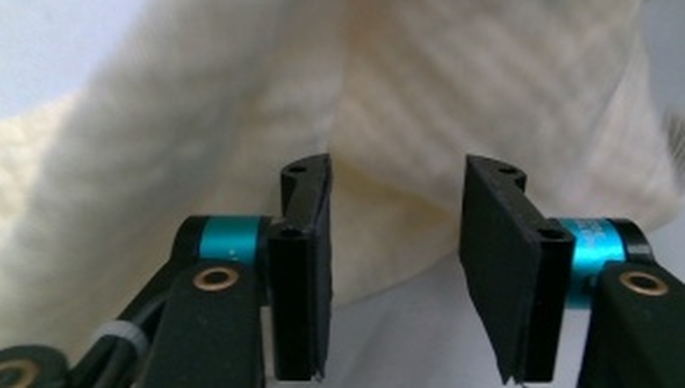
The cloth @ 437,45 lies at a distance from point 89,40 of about 12.1cm.
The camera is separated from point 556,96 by 14.8cm.
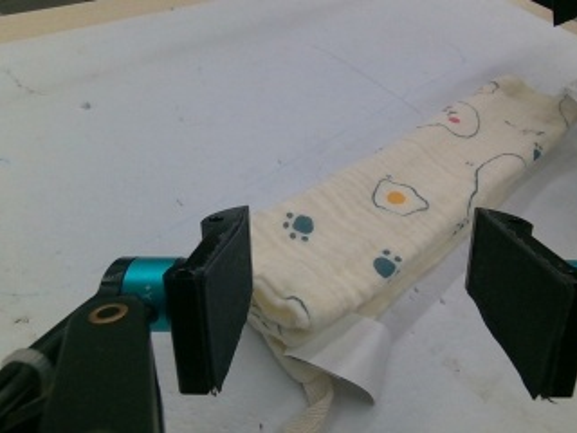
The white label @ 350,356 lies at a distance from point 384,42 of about 31.4cm.
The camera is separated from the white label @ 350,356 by 15.7cm.
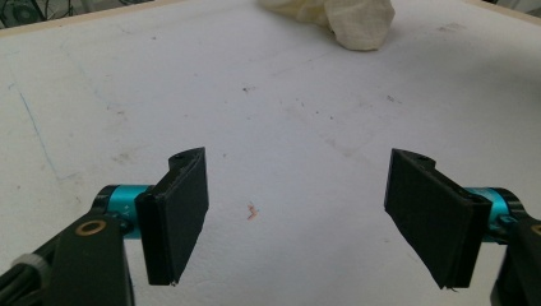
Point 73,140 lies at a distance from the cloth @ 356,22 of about 32.2cm.
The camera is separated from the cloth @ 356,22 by 33.4cm.
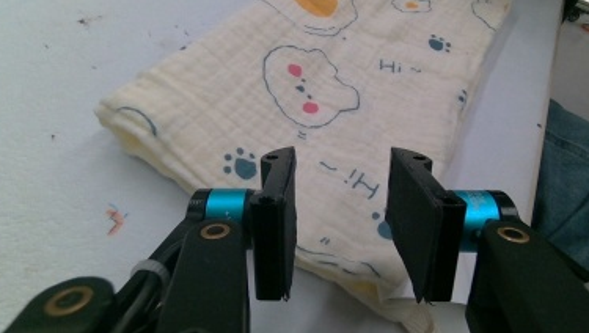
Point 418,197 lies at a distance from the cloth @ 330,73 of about 12.4cm.
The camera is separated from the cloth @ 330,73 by 18.9cm.
